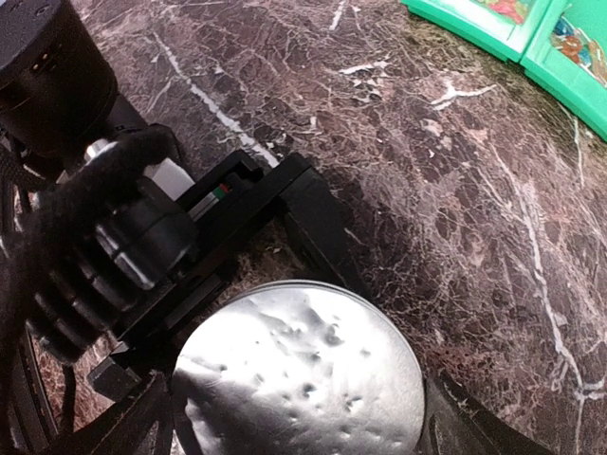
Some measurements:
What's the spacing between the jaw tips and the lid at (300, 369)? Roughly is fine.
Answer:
Approximately 1 cm.
